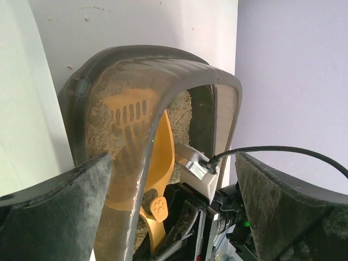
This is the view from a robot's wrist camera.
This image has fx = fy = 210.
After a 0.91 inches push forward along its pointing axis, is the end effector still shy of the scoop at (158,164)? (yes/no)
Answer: yes
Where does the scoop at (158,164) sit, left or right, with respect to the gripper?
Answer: left
